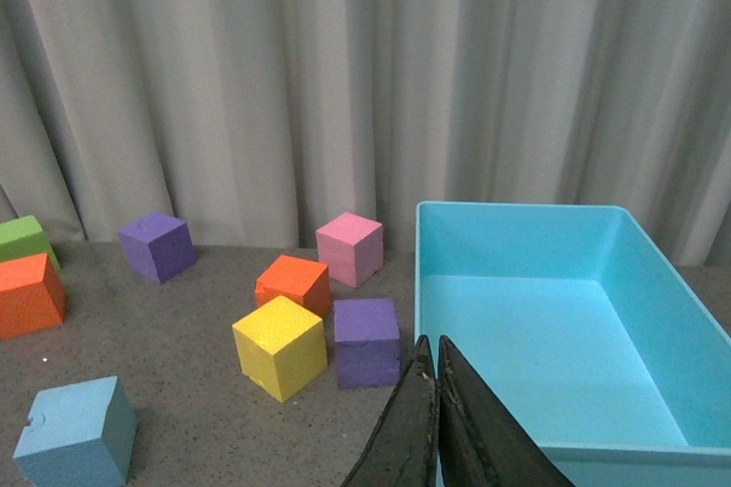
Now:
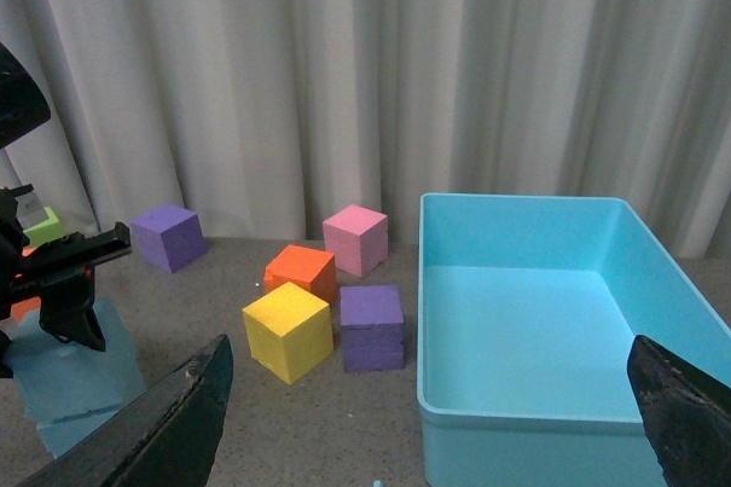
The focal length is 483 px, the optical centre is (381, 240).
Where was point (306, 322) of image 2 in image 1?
[298, 338]
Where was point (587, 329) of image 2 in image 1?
[588, 341]
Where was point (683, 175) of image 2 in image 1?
[683, 181]
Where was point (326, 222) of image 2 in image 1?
[319, 231]
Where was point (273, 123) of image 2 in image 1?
[265, 129]
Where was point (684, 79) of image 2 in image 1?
[685, 84]
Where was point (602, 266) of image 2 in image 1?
[602, 275]
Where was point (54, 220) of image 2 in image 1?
[38, 229]
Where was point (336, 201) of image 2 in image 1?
[330, 208]
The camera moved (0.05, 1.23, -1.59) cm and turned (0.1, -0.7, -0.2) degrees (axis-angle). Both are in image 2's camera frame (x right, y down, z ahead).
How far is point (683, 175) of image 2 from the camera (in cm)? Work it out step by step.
In image 1: (683, 181)
Lens distortion: small
Without the rotation = (683, 181) rotated by (-0.1, 0.7, 0.2) degrees = (691, 182)
Shift in x = 691 − 683 = 8 px, too small to triangulate
Depth by eye ≈ 65.0 cm
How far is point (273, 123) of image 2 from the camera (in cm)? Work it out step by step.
In image 1: (265, 129)
Lens distortion: small
Without the rotation = (265, 129) rotated by (-0.1, 0.7, 0.2) degrees = (272, 130)
Shift in y = 130 − 123 = 7 px, too small to triangulate
Depth by eye ≈ 61.9 cm
